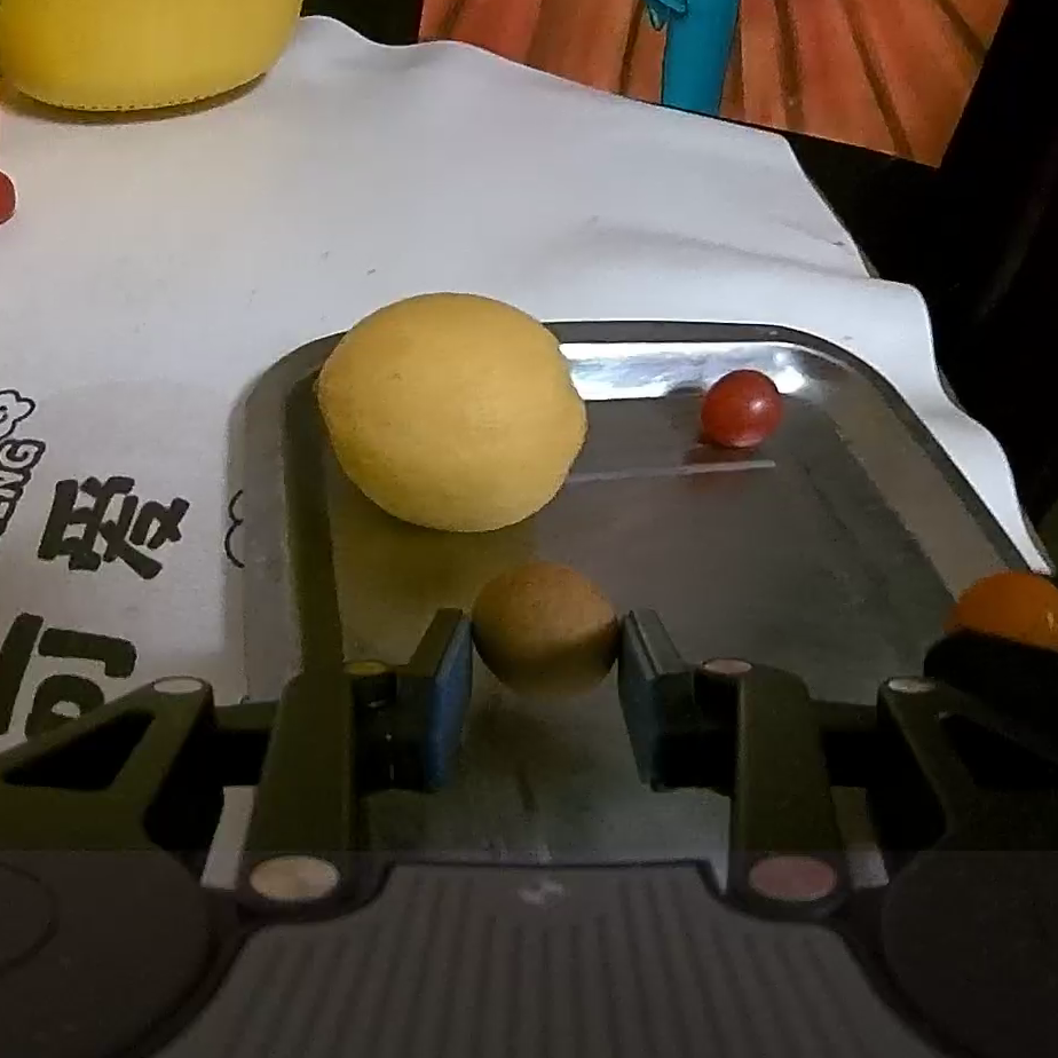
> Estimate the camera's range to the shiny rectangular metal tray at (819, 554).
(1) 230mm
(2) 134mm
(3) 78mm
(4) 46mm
1
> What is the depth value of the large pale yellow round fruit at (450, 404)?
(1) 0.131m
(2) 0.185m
2
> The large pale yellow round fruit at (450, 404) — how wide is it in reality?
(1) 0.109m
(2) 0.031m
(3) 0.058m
3
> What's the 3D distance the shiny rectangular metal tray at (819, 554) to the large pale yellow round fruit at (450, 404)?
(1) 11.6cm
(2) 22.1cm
1
